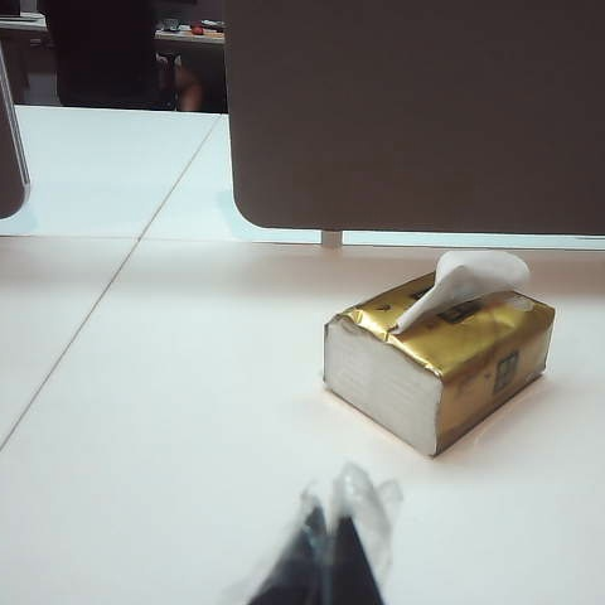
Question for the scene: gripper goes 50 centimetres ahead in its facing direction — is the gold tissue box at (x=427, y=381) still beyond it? No.
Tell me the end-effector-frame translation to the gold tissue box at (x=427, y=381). Right by 3.3 centimetres, then down by 11.8 centimetres, then forward by 20.0 centimetres.
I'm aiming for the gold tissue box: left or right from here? Right.
